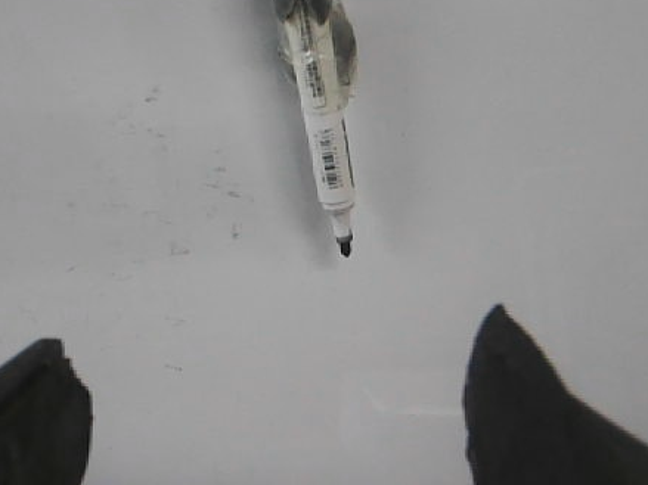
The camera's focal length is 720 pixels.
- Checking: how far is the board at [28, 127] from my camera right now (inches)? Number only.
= 11.1
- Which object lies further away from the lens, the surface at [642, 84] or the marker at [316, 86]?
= surface at [642, 84]
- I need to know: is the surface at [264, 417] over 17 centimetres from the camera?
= Yes.
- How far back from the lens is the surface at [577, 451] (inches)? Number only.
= 3.4
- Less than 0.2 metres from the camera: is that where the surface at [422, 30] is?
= No.
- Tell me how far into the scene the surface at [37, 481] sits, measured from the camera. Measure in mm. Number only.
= 99
